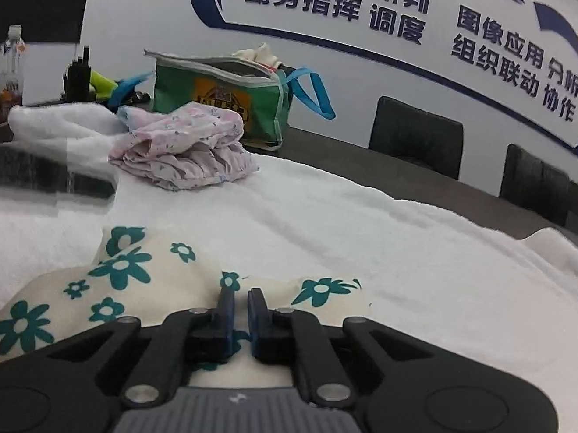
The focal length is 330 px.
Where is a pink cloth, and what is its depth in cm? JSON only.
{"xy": [190, 148], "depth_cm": 35.8}
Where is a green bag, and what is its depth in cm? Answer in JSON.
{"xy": [234, 83], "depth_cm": 53.7}
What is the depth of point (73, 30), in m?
1.906
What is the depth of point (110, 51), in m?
2.356
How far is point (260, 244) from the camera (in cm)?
30.4
